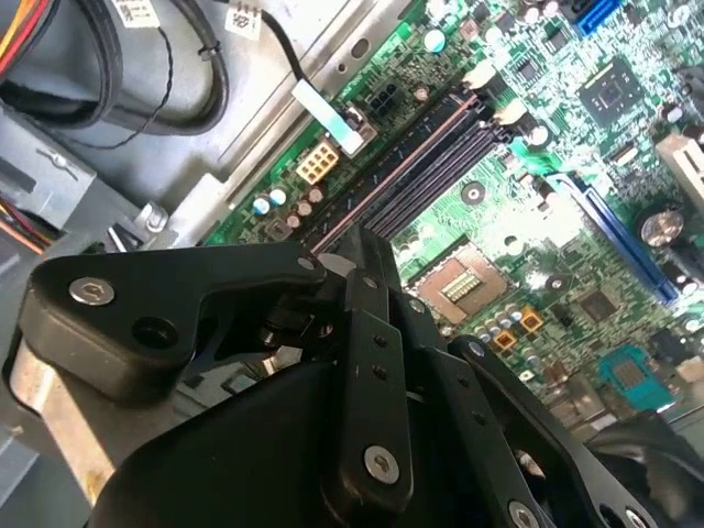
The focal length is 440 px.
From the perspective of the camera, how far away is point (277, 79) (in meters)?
0.203

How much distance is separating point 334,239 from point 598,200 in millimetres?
127

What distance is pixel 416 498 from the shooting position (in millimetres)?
67

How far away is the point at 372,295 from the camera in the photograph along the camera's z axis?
112mm

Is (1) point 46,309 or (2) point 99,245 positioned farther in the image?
(2) point 99,245

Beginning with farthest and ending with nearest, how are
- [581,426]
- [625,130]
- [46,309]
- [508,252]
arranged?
[581,426] > [508,252] > [625,130] > [46,309]

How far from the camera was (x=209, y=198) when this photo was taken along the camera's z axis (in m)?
0.224

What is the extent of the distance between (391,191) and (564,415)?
19.3 centimetres

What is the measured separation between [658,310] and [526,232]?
0.100 meters

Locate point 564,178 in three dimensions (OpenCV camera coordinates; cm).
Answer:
(9.7, -3.8, 19.7)

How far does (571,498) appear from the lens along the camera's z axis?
0.081m

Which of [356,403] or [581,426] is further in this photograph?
[581,426]

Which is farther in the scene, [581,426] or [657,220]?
[581,426]

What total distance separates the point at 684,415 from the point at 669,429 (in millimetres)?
41

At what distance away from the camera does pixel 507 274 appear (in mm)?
238

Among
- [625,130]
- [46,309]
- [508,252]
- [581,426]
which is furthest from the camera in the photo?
[581,426]

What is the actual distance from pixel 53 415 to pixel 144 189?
186mm

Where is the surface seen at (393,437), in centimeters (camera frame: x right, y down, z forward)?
(0.7, 2.7, 6.8)

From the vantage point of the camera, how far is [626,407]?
0.784 feet

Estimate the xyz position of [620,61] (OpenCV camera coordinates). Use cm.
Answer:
(11.5, -8.6, 18.4)

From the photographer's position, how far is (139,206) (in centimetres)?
23.4

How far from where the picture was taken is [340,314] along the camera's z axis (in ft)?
0.342
